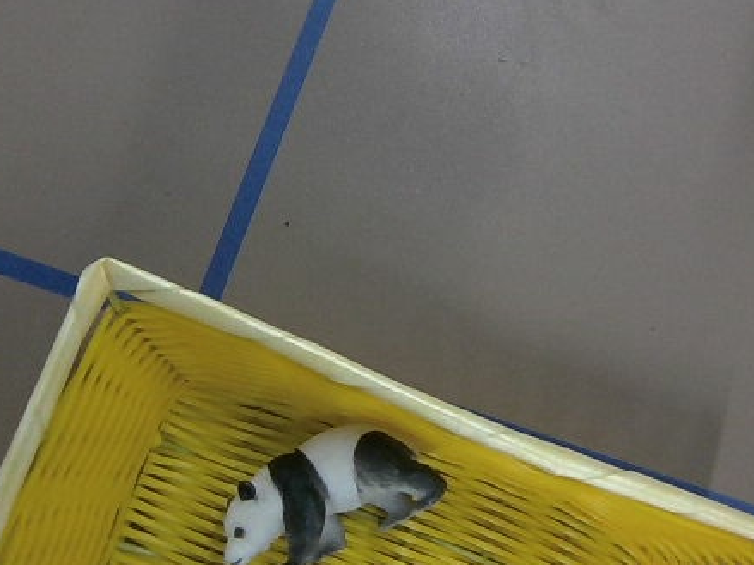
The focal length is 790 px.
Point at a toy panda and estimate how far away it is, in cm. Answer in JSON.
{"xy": [351, 466], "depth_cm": 31.3}
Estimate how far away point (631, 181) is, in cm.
38.6
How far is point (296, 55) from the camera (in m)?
0.372
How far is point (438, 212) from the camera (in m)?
0.371
